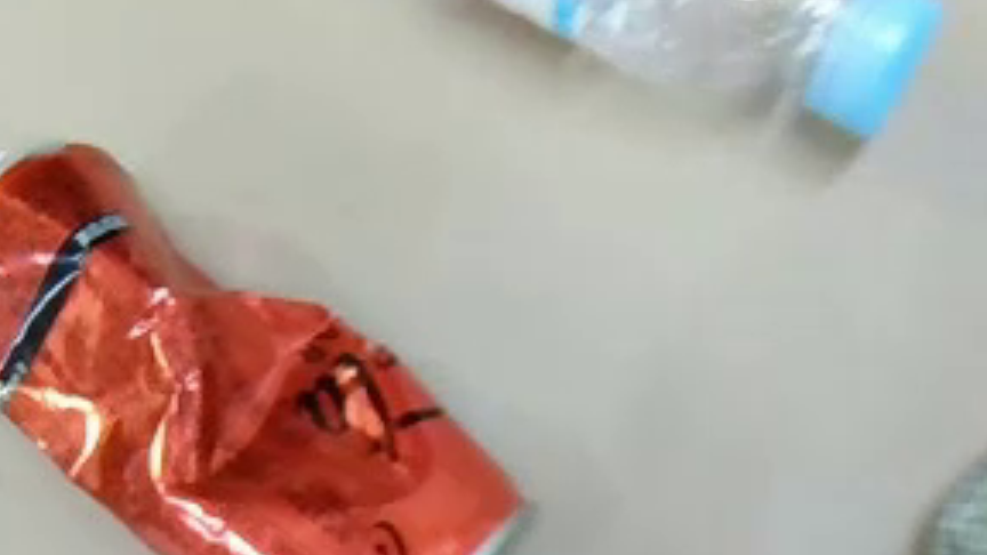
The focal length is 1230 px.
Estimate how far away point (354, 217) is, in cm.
26.3
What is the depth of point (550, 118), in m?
0.259
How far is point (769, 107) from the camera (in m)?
0.252
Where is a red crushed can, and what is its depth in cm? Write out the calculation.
Location: (217, 419)
Edges: (118, 514), (293, 299)
Apparent size = √((293 − 118)² + (514 − 299)²) = 277 px
Real size ≈ 5.2 cm
Distance from the camera = focal length × real size ÷ apparent size = 1230 × 5.2 ÷ 277 = 23.1 cm
